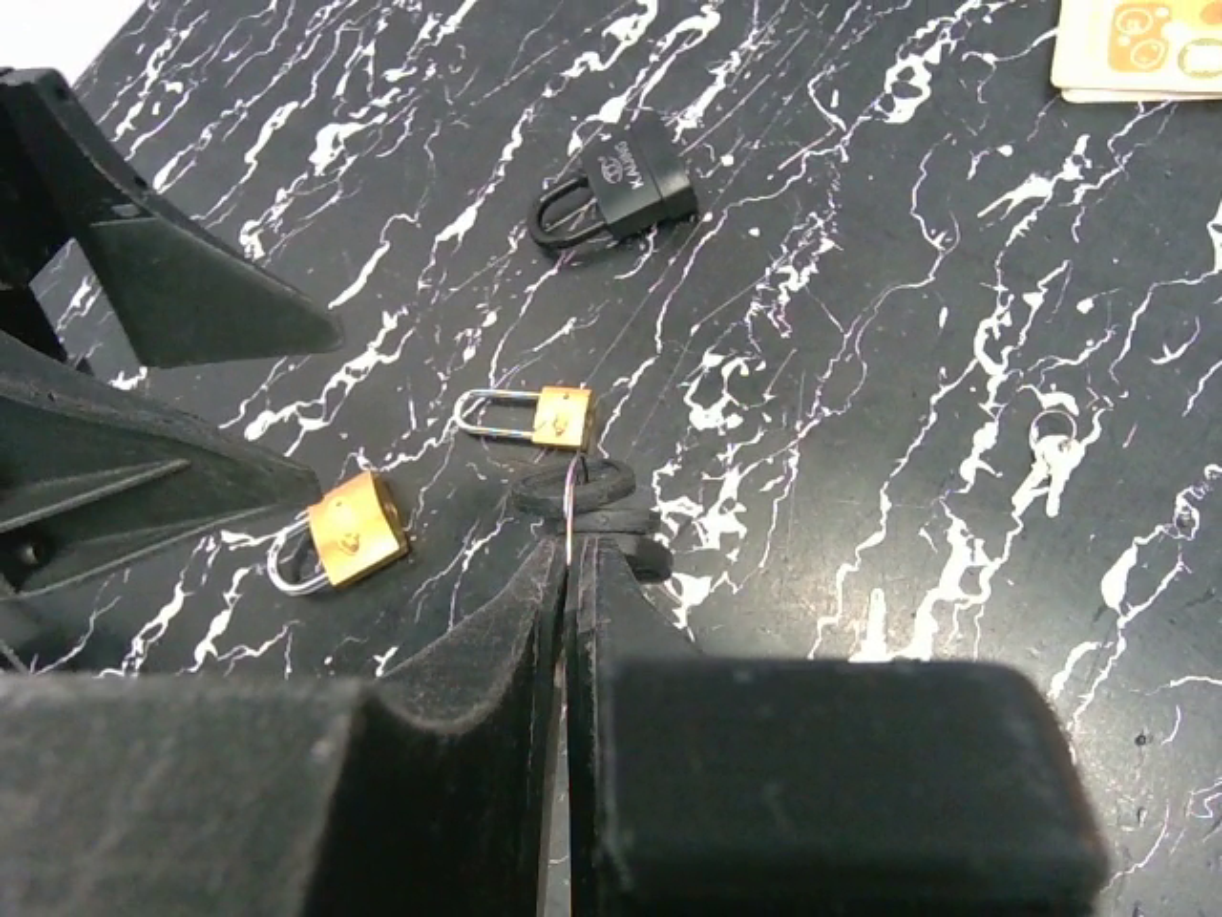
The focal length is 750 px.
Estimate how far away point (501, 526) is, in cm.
36.9
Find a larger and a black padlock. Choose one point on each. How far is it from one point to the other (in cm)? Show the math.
Larger: pixel (354, 530), depth ~ 36.9 cm
Black padlock: pixel (621, 182), depth ~ 38.2 cm
Gap across the image ~ 22.0 cm
Depth gap = 38.2 - 36.9 = 1.3 cm
Distance = sqrt(gap across the image**2 + depth gap**2) = sqrt(22.0**2 + 1.3**2) = 22.0 cm
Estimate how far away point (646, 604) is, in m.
0.10
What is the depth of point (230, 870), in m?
0.03
